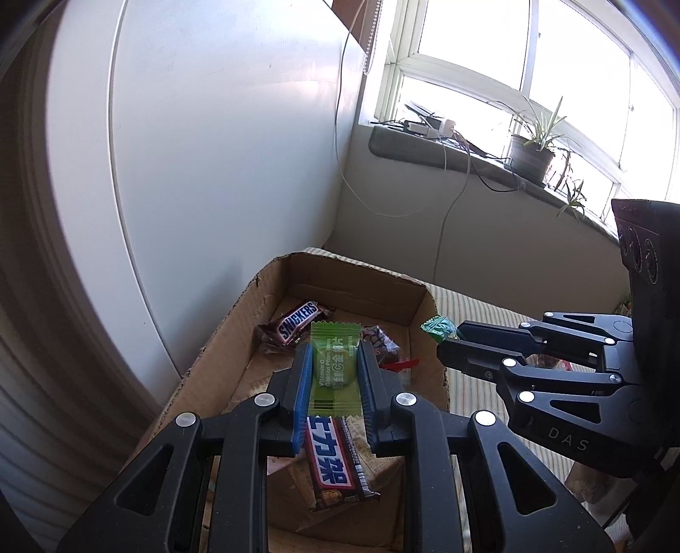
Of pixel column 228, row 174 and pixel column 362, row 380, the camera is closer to pixel column 362, row 380.
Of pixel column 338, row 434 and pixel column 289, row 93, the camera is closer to pixel column 338, row 434.
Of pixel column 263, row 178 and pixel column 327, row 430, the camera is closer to pixel column 327, row 430.
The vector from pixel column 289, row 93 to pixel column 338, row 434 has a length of 325 mm.
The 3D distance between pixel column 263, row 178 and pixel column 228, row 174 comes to 69 mm.
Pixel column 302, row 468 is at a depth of 127 mm.
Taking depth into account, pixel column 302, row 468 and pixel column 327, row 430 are 31 mm apart.
